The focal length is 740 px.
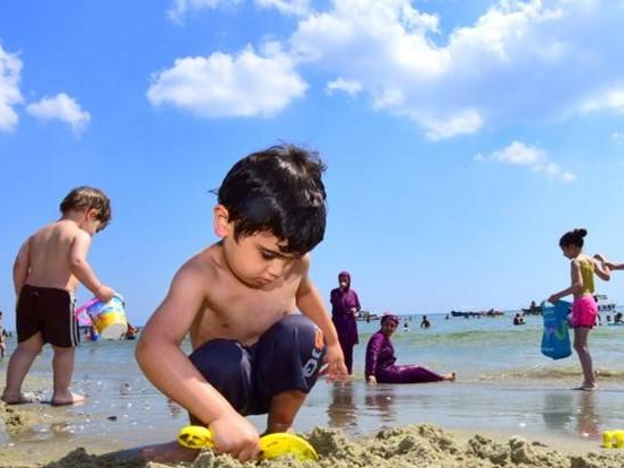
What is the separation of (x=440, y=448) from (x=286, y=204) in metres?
0.94

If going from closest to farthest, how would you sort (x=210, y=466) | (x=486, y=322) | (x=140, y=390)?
(x=210, y=466)
(x=140, y=390)
(x=486, y=322)

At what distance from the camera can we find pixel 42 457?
3310 millimetres

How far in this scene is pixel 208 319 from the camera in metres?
2.88

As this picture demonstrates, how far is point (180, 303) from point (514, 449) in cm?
122

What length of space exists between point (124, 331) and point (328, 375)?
8.81 ft

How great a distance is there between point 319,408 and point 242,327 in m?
2.79

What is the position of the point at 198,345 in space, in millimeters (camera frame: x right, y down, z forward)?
(-449, 442, 2969)

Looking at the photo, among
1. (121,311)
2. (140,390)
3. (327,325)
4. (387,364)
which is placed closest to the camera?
(327,325)

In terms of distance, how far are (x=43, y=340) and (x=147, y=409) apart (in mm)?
1188

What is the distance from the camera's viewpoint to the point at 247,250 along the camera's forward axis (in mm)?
2552

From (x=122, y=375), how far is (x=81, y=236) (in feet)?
16.3

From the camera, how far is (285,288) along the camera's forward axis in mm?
2949

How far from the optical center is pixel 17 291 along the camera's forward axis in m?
6.07

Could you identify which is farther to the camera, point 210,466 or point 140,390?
point 140,390

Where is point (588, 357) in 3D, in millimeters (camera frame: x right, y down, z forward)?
(2777, 1245, 7354)

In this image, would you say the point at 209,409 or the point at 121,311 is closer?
the point at 209,409

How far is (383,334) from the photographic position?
30.1 ft

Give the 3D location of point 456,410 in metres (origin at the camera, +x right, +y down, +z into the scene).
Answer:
(1.00, 1.22, 5.10)

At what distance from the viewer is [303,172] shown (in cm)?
258

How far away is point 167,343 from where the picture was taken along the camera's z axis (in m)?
2.54

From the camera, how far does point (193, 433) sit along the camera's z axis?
2395mm

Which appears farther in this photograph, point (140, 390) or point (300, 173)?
point (140, 390)
